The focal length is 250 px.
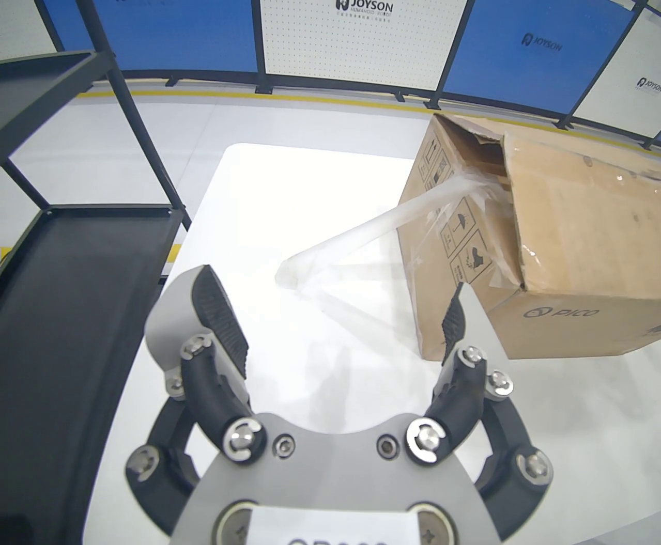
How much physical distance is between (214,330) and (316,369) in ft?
0.636

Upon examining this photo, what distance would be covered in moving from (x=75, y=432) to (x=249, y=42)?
7.634 ft

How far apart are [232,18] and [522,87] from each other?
2.408 metres

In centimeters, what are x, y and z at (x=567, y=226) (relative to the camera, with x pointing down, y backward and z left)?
(-3.3, -16.5, -17.1)

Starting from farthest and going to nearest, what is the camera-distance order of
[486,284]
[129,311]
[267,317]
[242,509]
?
[129,311] → [267,317] → [486,284] → [242,509]

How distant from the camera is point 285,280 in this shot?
0.316m

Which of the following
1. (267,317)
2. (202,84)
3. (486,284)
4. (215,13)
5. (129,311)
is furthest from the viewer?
(202,84)

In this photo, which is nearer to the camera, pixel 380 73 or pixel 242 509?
pixel 242 509

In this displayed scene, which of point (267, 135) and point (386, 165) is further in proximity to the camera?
point (267, 135)

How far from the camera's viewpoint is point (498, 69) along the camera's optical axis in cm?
189.7

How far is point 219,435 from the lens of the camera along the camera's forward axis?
0.216 ft

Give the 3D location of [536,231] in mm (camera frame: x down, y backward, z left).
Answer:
(-28, -160, -141)

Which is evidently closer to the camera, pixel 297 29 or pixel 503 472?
pixel 503 472

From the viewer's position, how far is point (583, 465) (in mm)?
227

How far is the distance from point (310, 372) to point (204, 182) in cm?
133.7

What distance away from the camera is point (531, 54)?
177.7cm

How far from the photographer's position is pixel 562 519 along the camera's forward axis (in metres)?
0.200

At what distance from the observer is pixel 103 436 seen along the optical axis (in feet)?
1.137

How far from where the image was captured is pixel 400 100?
210.1 centimetres

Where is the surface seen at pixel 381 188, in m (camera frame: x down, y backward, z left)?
(-0.154, -0.448, -0.093)

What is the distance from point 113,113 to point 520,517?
240.7 centimetres

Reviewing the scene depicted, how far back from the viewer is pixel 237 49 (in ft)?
5.617

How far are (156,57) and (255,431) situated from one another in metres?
2.608
